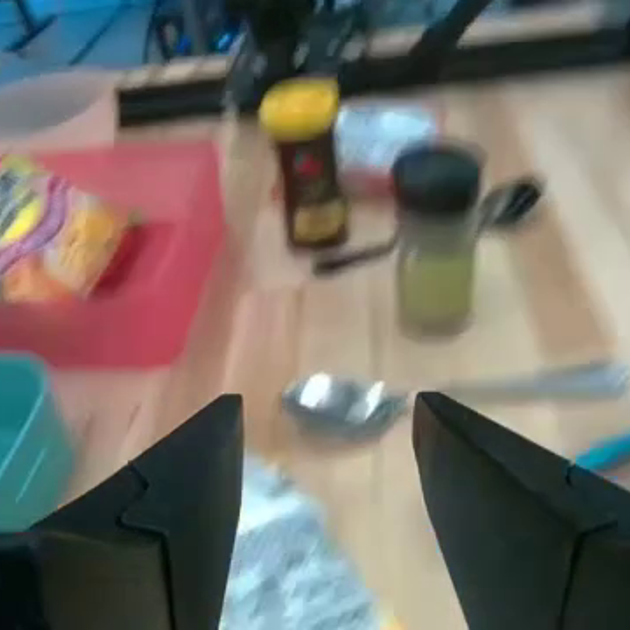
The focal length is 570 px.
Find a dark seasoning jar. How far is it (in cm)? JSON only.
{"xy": [300, 107], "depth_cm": 34.6}
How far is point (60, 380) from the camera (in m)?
0.362
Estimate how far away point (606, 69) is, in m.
0.557
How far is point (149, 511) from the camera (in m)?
0.062
